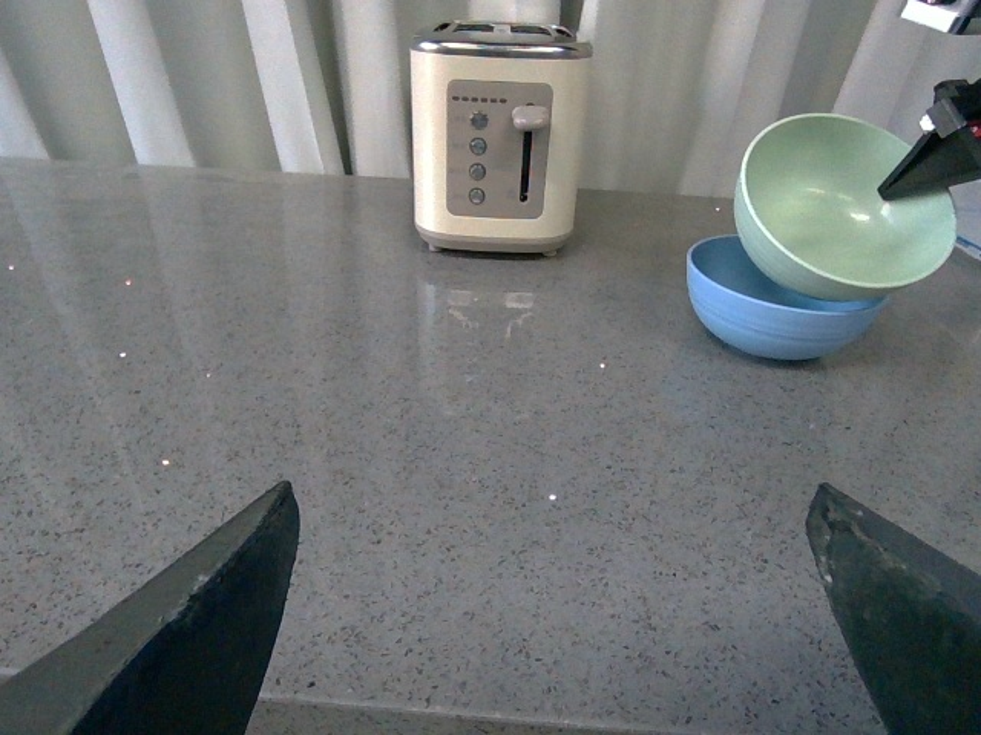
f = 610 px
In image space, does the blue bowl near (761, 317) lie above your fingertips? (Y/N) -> Y.
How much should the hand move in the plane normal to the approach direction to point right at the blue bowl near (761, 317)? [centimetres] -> 16.4 centimetres to the right, 9.2 centimetres down.
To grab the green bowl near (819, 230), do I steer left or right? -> Right.
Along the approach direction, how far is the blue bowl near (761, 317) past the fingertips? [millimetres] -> 277 millimetres.
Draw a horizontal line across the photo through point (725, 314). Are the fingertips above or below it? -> Below.
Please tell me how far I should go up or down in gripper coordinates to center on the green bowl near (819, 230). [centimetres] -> 6.1 centimetres down.
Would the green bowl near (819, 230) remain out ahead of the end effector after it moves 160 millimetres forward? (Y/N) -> Y.
